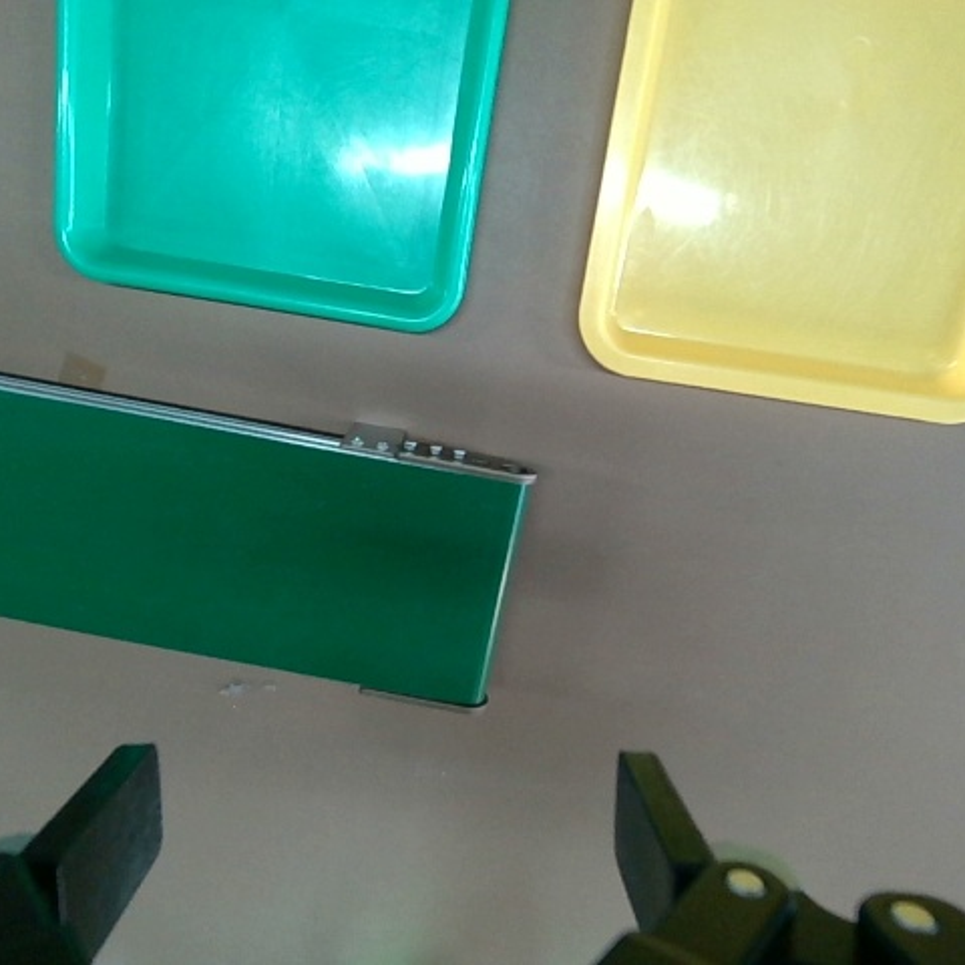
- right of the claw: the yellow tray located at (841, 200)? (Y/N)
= Y
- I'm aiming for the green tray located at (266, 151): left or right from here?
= left
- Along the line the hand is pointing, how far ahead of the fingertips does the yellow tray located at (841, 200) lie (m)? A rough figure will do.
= 0.32
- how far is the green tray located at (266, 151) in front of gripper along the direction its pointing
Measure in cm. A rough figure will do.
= 34
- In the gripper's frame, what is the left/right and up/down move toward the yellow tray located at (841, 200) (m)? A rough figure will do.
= right by 0.25; up by 0.19
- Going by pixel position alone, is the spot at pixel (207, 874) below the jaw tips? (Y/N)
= Y
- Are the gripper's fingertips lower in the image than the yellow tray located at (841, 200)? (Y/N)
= Y
